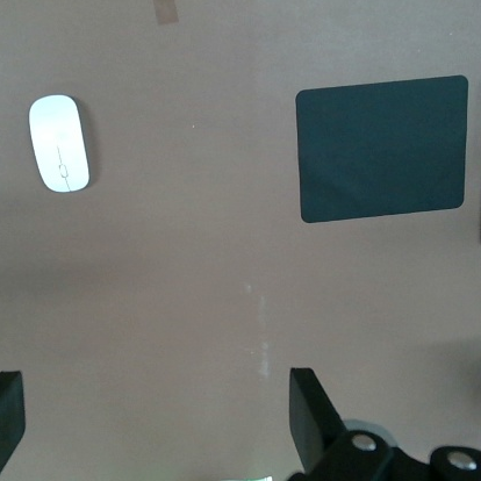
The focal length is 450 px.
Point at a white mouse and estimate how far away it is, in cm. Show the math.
Position in the image: (58, 143)
Endpoints: (48, 97), (68, 191)
Size in pixels = sqrt((68 - 48)**2 + (191 - 97)**2) = 96 px
Actual size ~ 11.2 cm
Distance from the camera = focal length * actual size / size in pixels = 450 * 11.2 / 96 = 52.5 cm
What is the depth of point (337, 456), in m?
0.100
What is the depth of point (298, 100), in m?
0.528
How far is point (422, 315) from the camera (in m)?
0.599
